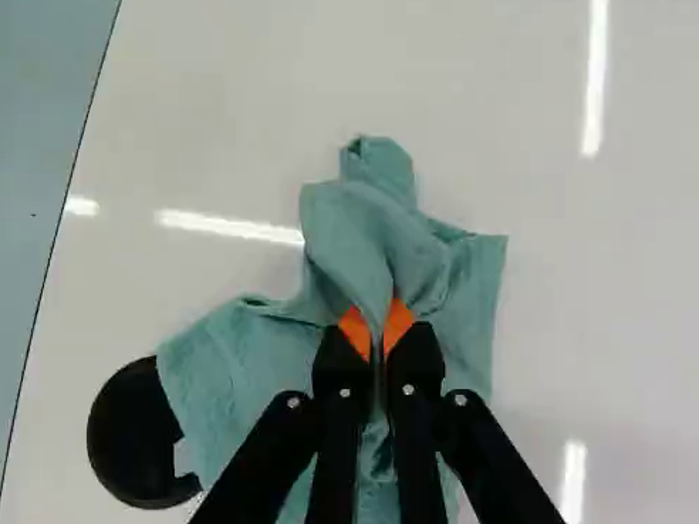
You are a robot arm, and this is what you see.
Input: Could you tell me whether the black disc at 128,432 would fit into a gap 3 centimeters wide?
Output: No
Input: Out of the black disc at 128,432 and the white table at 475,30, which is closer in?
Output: The black disc
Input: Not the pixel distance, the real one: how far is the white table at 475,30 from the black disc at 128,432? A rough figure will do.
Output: 35 centimeters
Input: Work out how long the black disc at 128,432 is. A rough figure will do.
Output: 8 centimeters
